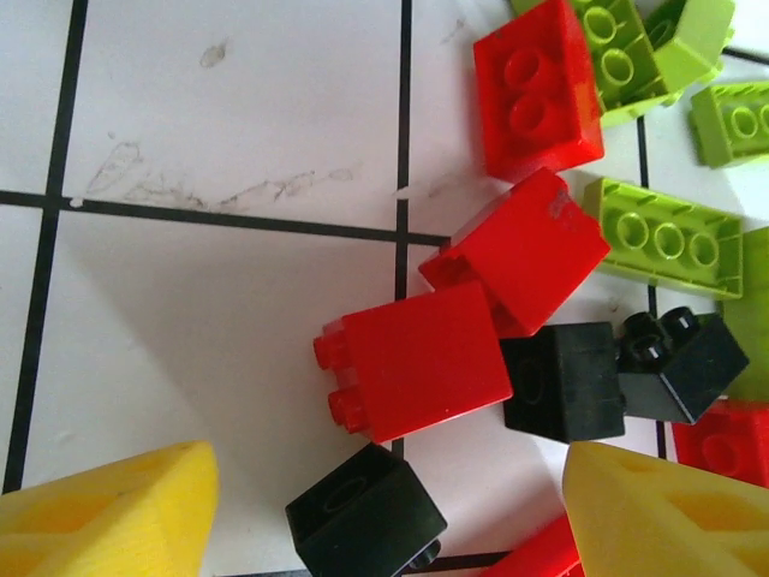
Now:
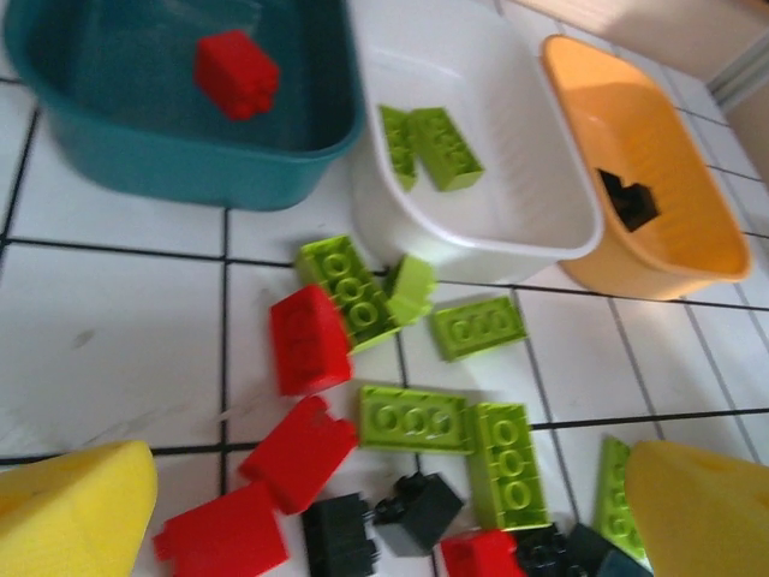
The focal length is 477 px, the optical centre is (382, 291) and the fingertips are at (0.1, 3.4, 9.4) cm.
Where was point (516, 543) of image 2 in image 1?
out of view
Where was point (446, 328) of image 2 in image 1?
[721, 115]
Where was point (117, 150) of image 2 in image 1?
out of view
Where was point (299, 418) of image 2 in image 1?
[532, 201]
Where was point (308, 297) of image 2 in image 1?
[552, 18]
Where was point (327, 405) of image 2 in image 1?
[568, 191]
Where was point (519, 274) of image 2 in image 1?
out of view
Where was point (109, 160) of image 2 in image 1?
out of view
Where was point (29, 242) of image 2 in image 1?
out of view
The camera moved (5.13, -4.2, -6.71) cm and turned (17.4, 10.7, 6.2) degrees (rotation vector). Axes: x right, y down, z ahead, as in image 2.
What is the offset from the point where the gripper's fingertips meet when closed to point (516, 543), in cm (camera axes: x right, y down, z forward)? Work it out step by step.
In image 1: out of view, so can't triangulate
Depth ≈ 23.6 cm
Right of the camera = (x - centre x) × depth / focal length = (516 - 382) × 23.6 / 477 = 6.6 cm
Down from the camera = (y - centre y) × depth / focal length = (543 - 291) × 23.6 / 477 = 12.5 cm
Offset = (right, down, depth) - fingertips = (6.6, 12.5, 23.6) - (0.1, 3.4, 9.4) = (6.5, 9.1, 14.2) cm
Between the fingers? no
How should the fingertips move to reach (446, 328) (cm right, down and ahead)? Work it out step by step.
In image 1: (721, 115)
Lens distortion: small
Without the rotation = (721, 115) rotated by (-17.4, -10.7, -6.2) degrees = (575, 251)
Disparity in x = 575 - 446 = 129 px
Pixels from centre = 575 - 382 = 193 px
Depth = (focal length × move right - pixels from centre × move ahead) / disparity = (477 × 5.13 - 193 × (-6.71)) / 129 = (2447.01 - (-1295.03)) / 129 = 3742.04 / 129 = 29.0 cm
Right of the camera = (x - centre x) × depth / focal length = (446 - 382) × 29.0 / 477 = 3.9 cm
Down from the camera = (y - centre y) × depth / focal length = (328 - 291) × 29.0 / 477 = 2.2 cm
Offset = (right, down, depth) - fingertips = (3.9, 2.2, 29.0) - (0.1, 3.4, 9.4) = (3.8, -1.2, 19.6) cm
Between the fingers? no
